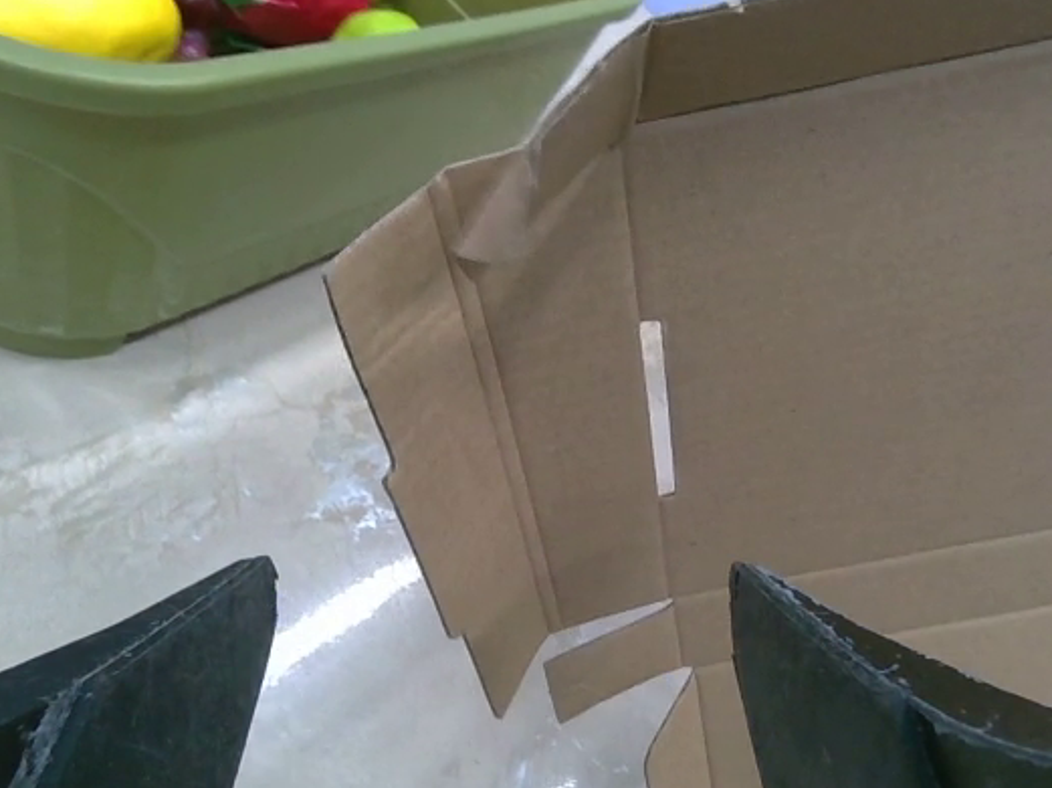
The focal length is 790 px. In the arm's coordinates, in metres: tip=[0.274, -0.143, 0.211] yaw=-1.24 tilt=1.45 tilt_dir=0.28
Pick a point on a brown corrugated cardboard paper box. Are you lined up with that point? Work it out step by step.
Brown corrugated cardboard paper box: pixel (877, 197)
Where the gripper would land if lowered vertically: (289, 781)
Gap right in the image ≈ 0.064 m
Gap up in the image ≈ 0.082 m
Image right, in the arm's axes = (cos(yaw), sin(yaw)) = (cos(-1.24), sin(-1.24)) = (0.325, -0.946)
Image up, in the arm's axes = (-sin(yaw), cos(yaw)) = (0.946, 0.325)
Move = gap right * image right + gap up * image up = 0.064 * (0.325, -0.946) + 0.082 * (0.946, 0.325) = (0.098, -0.034) m
Goal = tip + move = (0.274, -0.143) + (0.098, -0.034) = (0.372, -0.177) m
Length of the move = sqrt(0.098^2 + (-0.034)^2) = 0.104 m
Lined up (within 0.02 m)? 0.104 >= 0.02, so no
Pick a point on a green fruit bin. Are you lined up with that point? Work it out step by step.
Green fruit bin: pixel (77, 203)
Where the gripper would land if lowered vertically: (289, 781)
Gap right in the image ≈ -0.116 m
Gap up in the image ≈ 0.145 m
Image right, in the arm's axes = (cos(yaw), sin(yaw)) = (cos(-1.24), sin(-1.24)) = (0.325, -0.946)
Image up, in the arm's axes = (-sin(yaw), cos(yaw)) = (0.946, 0.325)
Move = gap right * image right + gap up * image up = -0.116 * (0.325, -0.946) + 0.145 * (0.946, 0.325) = (0.099, 0.157) m
Goal = tip + move = (0.274, -0.143) + (0.099, 0.157) = (0.373, 0.014) m
Length of the move = sqrt(0.099^2 + 0.157^2) = 0.186 m
Lined up (within 0.02 m)? 0.186 >= 0.02, so no
